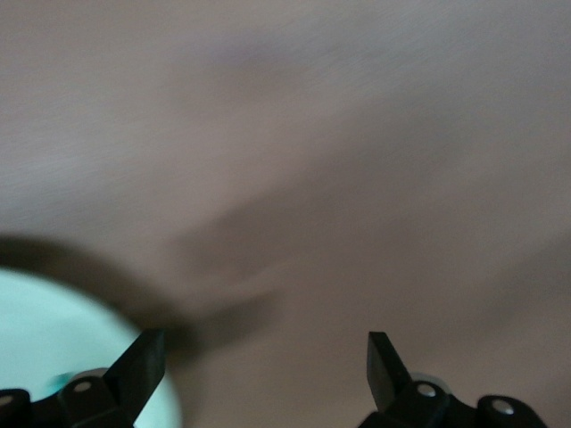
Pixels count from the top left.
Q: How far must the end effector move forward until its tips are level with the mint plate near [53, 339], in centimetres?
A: Still 2.5 cm.
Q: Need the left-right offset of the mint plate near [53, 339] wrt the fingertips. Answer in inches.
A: 4.7 in to the left, roughly.
